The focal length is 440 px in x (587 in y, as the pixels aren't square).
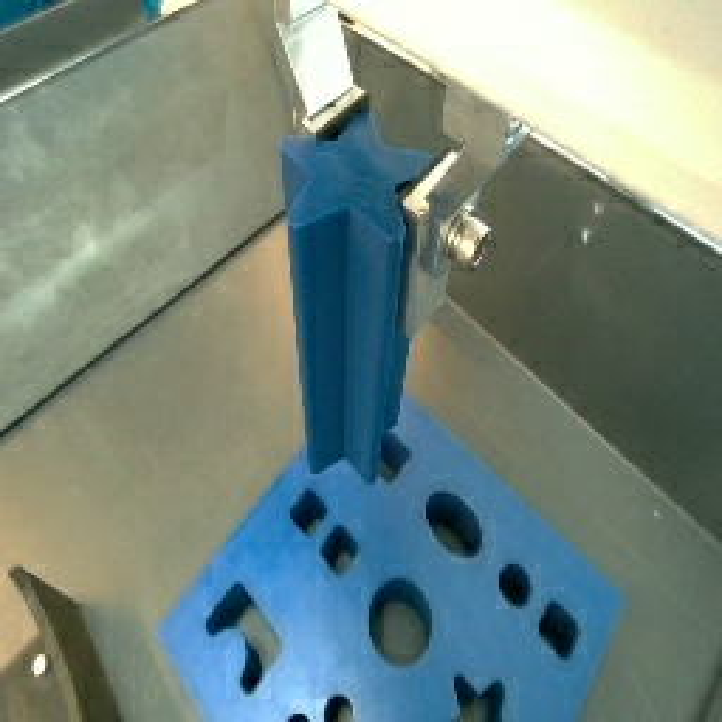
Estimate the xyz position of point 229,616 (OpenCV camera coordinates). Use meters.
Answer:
(-0.094, 0.146, 0.333)

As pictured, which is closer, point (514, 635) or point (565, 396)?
point (514, 635)

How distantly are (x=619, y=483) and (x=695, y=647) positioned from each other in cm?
10.4

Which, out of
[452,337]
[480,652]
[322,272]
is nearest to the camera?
[322,272]

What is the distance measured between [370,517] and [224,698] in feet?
0.444

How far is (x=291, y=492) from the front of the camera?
0.352m

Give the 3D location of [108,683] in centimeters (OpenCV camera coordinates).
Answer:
(-19.0, 18.9, 33.9)

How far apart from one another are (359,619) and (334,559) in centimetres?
5.4

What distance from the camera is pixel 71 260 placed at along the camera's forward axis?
425mm

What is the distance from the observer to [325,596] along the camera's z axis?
315 millimetres

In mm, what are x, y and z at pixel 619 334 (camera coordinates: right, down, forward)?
(233, -17, 382)

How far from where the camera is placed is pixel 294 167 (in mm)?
123

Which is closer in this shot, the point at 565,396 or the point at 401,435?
the point at 401,435

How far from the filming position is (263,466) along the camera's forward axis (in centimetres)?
41.9

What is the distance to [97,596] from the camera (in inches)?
14.61

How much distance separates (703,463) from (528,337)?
0.538ft

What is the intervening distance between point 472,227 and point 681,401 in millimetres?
351

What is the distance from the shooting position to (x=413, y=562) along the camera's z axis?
323mm

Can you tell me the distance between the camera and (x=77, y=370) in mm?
471

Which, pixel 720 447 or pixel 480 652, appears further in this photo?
pixel 720 447

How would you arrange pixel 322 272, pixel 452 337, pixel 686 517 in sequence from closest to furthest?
pixel 322 272 < pixel 686 517 < pixel 452 337

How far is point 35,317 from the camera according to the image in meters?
0.422

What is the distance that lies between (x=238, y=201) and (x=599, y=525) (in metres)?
0.463
